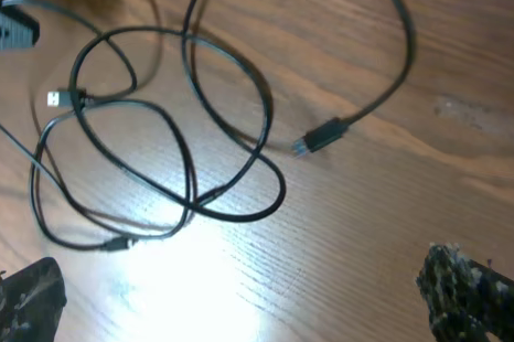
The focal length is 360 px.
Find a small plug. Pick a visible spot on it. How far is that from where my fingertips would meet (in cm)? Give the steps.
Where the fingertips would meet: at (230, 287), depth ≈ 9.5 cm
Small plug: at (329, 131), depth ≈ 27.7 cm
Ahead = object depth - fingertip depth = 27.7 - 9.5 = 18.2 cm
Right of the fingertips ≈ 7.6 cm
Down from the fingertips ≈ -5.4 cm
Distance = sqrt(ahead^2 + right^2 + down^2) = sqrt(18.2^2 + 7.6^2 + (-5.4)^2) = 20.4 cm
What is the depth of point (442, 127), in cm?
26.1
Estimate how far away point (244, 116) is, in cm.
29.8
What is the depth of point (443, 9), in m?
0.255
